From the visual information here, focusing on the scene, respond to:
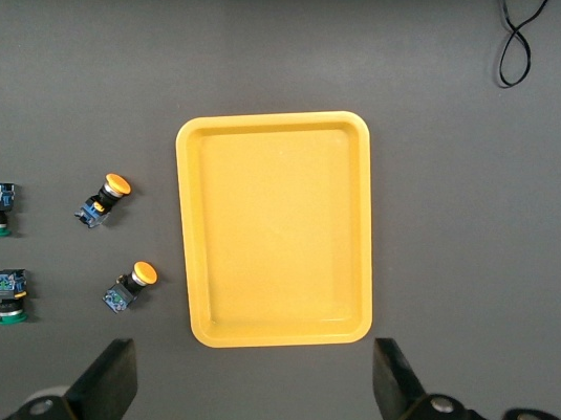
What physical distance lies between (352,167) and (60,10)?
1.534 feet

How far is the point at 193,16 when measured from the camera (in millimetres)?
559

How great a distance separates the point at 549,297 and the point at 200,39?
64.3 centimetres

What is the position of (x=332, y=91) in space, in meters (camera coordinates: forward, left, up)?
(0.574, -0.074, 0.167)

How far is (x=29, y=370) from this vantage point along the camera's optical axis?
641mm

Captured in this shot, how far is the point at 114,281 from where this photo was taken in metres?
0.62

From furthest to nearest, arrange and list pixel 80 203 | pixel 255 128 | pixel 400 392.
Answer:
1. pixel 80 203
2. pixel 255 128
3. pixel 400 392

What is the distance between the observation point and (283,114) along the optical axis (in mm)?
545

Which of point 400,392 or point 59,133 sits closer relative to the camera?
point 400,392

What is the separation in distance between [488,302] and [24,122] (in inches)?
29.20

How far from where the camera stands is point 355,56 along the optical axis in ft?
1.86

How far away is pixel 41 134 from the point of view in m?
0.58

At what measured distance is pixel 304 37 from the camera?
1.848 ft

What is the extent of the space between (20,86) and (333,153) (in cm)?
46.3

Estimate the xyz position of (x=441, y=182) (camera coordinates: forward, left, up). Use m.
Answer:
(0.592, -0.234, 0.040)

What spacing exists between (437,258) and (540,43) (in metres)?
0.33

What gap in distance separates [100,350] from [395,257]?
1.587ft

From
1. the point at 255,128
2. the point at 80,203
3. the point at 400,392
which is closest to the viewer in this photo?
the point at 400,392

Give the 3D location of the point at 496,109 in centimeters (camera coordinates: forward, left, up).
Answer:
(57.6, -30.6, 14.3)

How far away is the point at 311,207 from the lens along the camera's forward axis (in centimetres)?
59.5

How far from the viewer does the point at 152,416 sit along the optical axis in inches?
25.61

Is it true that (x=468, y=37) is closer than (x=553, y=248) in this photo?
Yes

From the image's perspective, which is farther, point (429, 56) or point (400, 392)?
point (429, 56)
